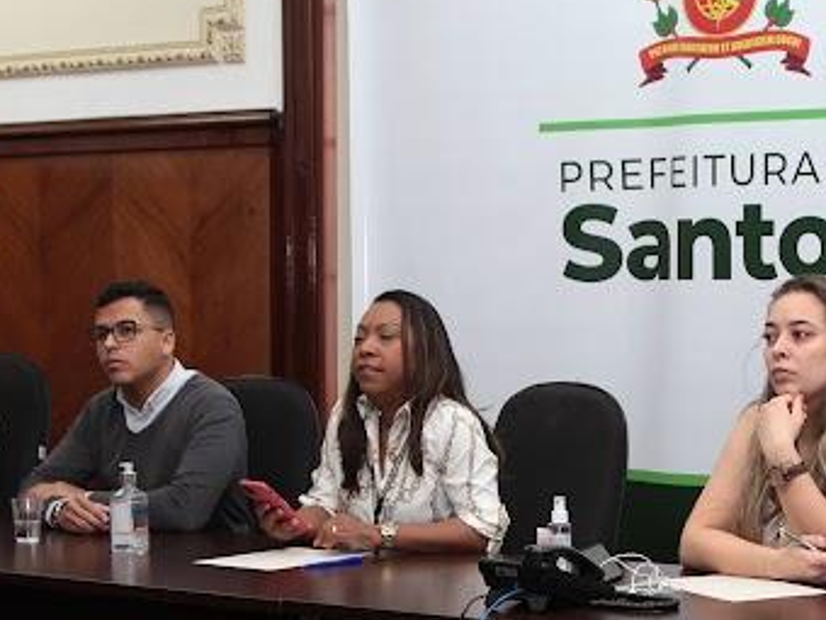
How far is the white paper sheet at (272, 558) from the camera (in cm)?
377.2
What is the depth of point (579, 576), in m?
3.174
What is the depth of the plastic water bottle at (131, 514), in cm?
393.8
